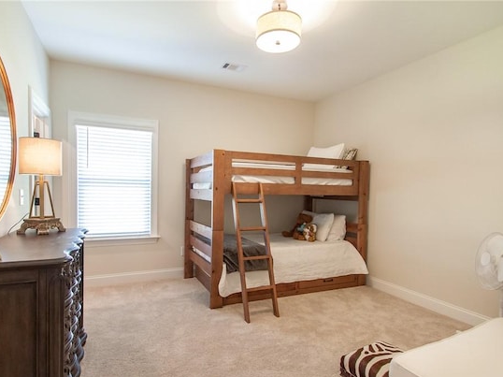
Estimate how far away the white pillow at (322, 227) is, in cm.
374.2
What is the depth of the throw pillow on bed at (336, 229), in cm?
374.0
